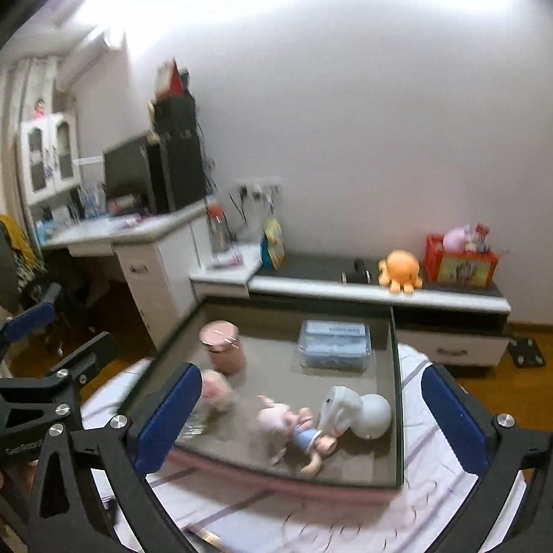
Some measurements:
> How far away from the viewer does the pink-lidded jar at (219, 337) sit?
The depth is 11.7 inches.
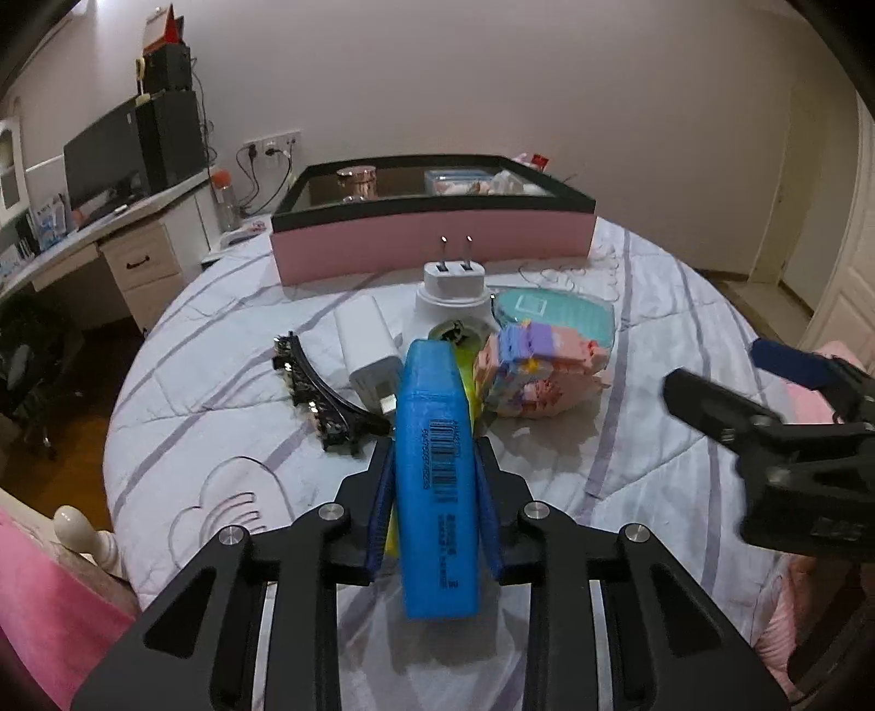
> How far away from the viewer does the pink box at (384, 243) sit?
The depth is 9.5 inches.
